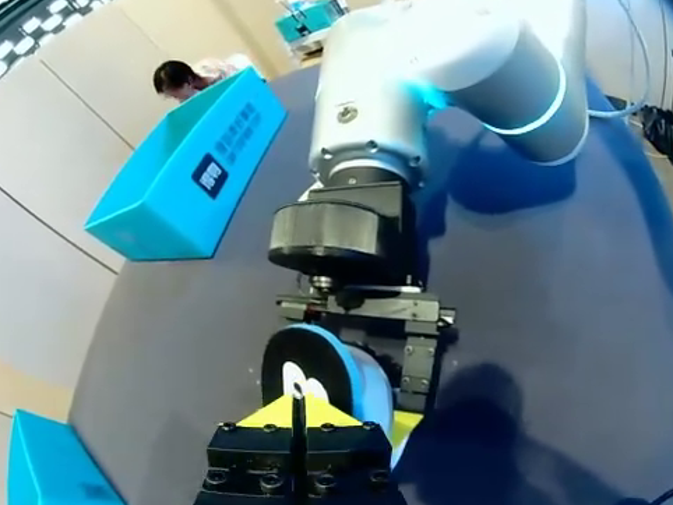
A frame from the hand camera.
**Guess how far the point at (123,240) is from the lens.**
16.9 inches

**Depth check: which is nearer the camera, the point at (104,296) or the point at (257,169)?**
The point at (257,169)

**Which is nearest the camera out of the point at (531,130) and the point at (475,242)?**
The point at (531,130)

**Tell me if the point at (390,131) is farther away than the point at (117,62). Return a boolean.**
False

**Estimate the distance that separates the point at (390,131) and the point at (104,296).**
75.4 inches

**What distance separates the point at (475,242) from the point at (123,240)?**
21.2 inches

